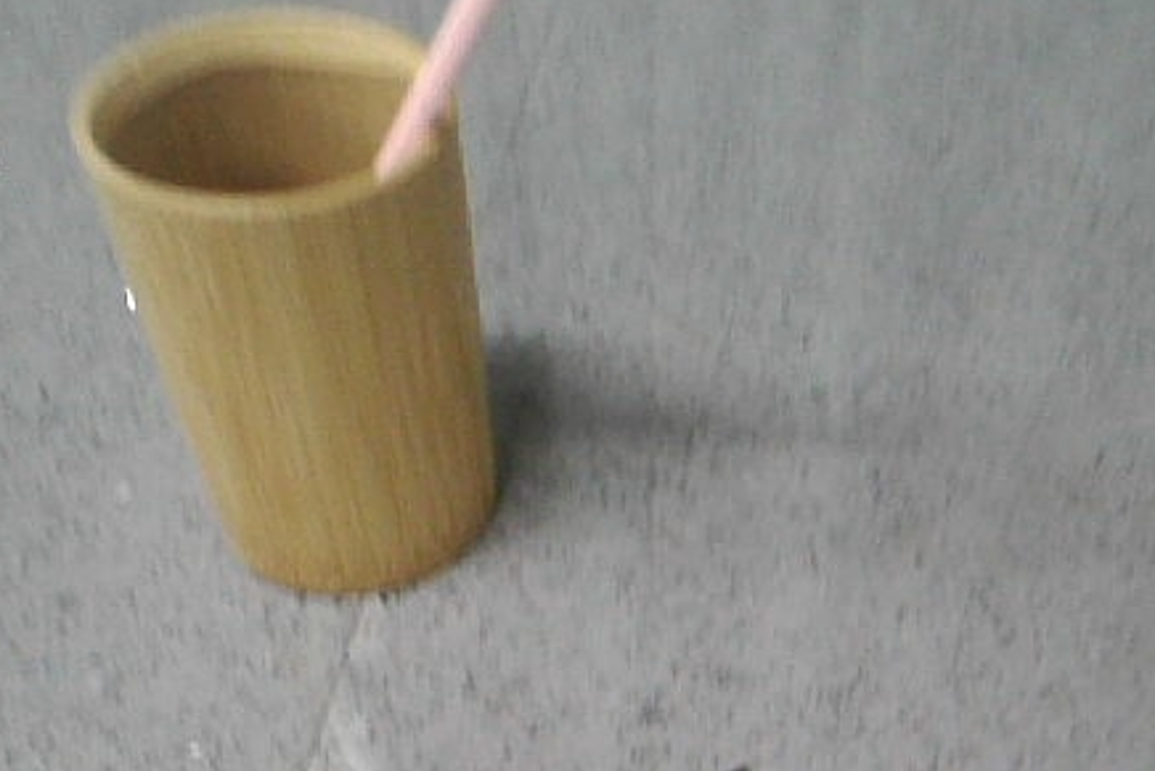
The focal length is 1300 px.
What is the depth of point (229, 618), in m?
0.358
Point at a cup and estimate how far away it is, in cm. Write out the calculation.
Pixel: (303, 287)
Opposite edges: (157, 354), (470, 236)
Span in the image = √((470 - 157)² + (354 - 236)²) = 335 px
Actual span ≈ 7.7 cm
Depth = focal length · actual span / span in the image = 1300 · 7.7 / 335 = 29.9 cm
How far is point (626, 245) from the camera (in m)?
0.468
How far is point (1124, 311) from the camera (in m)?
0.450
